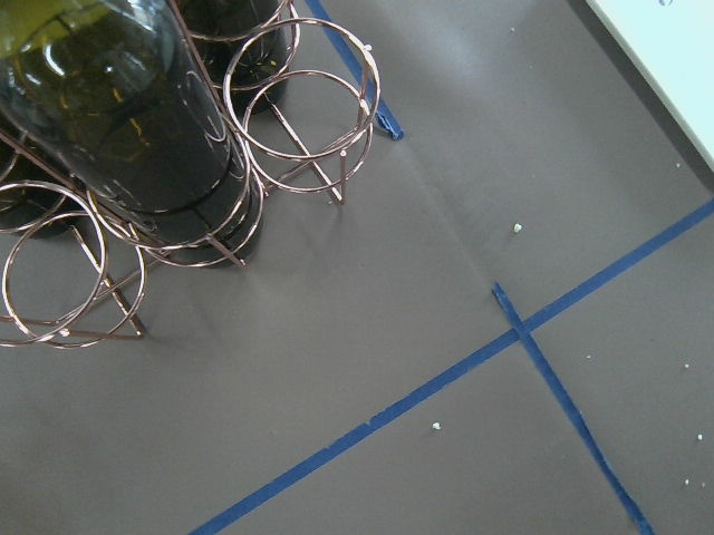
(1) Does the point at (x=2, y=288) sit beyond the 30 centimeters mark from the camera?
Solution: Yes.
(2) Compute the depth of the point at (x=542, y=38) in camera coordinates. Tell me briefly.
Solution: Maybe 43.0 centimeters.
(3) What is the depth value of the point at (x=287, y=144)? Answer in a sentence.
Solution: It's about 40.6 centimeters away.
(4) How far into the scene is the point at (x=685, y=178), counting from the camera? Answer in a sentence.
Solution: It's about 41.8 centimeters away.
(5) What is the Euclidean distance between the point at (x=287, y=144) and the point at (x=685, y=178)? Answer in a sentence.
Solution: The distance is about 32.1 centimeters.
